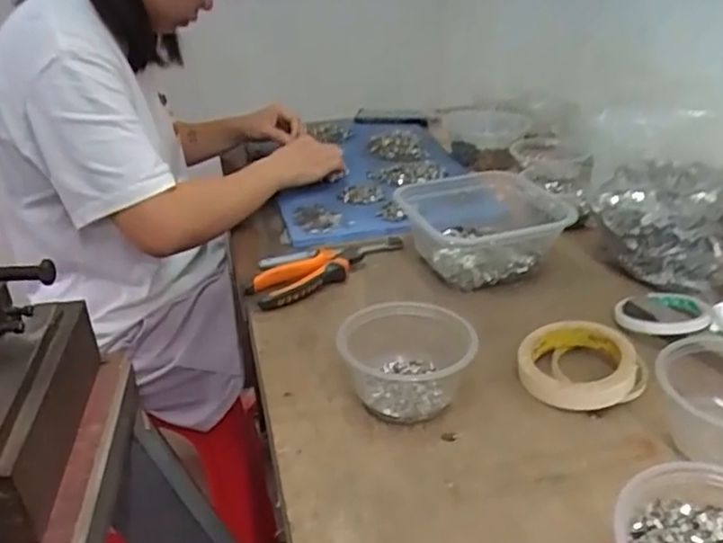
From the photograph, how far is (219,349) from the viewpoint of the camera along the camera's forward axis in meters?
0.963

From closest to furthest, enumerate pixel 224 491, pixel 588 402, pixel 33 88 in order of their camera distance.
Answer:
pixel 588 402 → pixel 33 88 → pixel 224 491

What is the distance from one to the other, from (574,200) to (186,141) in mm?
631

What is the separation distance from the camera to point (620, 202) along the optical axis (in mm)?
707

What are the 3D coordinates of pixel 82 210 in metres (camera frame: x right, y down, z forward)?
(-0.336, -0.073, 0.778)

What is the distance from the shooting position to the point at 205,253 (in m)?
1.008

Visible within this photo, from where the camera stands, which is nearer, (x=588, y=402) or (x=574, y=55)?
(x=588, y=402)

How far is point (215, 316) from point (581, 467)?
62.3cm

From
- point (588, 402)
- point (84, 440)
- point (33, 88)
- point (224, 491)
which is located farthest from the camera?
point (224, 491)

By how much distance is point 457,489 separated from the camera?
1.577 feet

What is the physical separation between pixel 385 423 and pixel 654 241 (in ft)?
1.193

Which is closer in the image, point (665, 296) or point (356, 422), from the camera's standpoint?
point (356, 422)

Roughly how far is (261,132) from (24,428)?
0.658m

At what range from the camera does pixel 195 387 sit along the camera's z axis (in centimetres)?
95.1

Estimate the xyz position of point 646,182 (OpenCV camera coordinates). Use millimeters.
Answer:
(312, -97, 708)

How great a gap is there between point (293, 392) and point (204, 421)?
0.482 metres

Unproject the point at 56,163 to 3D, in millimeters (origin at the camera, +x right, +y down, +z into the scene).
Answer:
(-365, -130, 774)

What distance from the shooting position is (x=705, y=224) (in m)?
0.681

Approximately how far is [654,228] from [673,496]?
358 millimetres

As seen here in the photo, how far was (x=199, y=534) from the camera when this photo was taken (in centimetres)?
84.2

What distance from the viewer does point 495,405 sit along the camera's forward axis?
1.838 feet

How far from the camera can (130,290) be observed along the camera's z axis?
35.42 inches

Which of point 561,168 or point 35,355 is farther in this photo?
point 561,168
